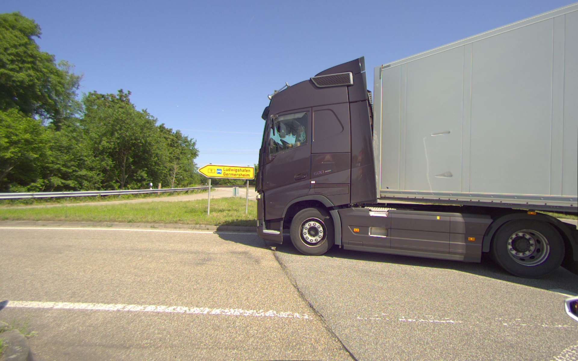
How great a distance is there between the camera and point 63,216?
9543 millimetres

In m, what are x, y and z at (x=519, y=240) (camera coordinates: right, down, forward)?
(3.77, 0.92, 4.89)

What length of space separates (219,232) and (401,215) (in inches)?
200

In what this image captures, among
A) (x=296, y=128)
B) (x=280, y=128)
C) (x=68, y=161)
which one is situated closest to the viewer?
(x=280, y=128)

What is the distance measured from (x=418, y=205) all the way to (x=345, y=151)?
286cm

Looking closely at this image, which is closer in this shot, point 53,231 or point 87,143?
point 53,231

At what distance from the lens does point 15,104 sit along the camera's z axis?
25610 mm

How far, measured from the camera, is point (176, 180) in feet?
221

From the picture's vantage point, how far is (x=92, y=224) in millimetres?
9134

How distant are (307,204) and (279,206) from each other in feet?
2.51

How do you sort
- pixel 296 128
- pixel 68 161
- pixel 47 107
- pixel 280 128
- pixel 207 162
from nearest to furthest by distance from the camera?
1. pixel 280 128
2. pixel 296 128
3. pixel 207 162
4. pixel 68 161
5. pixel 47 107

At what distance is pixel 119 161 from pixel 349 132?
33371 millimetres

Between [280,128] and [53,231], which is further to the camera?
[53,231]

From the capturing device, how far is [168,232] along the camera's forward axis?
822 cm

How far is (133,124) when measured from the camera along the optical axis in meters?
30.2

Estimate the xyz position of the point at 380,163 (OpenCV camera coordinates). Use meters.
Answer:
(1.85, -0.38, 6.14)

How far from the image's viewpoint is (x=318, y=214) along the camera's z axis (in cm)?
621

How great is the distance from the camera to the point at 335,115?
6.14 meters

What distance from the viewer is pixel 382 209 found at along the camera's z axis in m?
6.16

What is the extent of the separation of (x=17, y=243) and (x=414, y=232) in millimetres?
8297

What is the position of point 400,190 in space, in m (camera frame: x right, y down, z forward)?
(2.33, 0.17, 6.33)

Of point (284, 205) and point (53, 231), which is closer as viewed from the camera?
point (284, 205)

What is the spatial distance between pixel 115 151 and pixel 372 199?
3475cm
